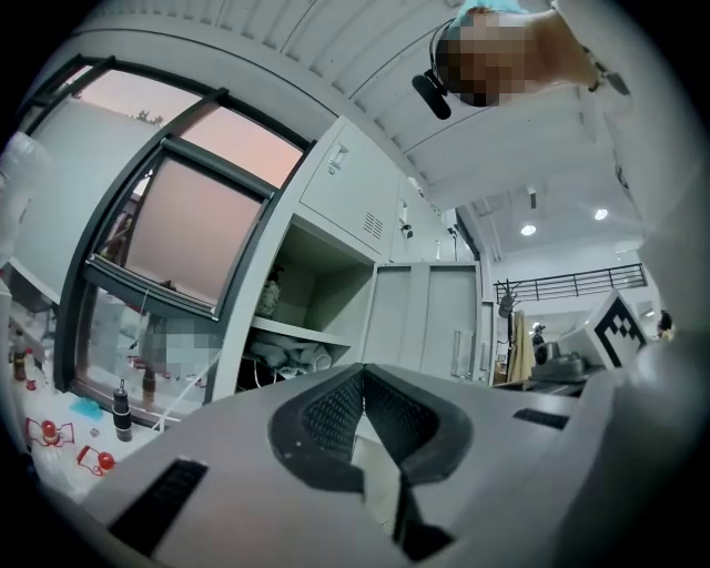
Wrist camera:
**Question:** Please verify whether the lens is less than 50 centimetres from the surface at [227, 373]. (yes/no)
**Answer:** yes

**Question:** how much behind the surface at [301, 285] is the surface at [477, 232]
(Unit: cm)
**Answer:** 370.3

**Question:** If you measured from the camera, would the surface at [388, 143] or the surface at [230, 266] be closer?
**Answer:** surface at [230, 266]

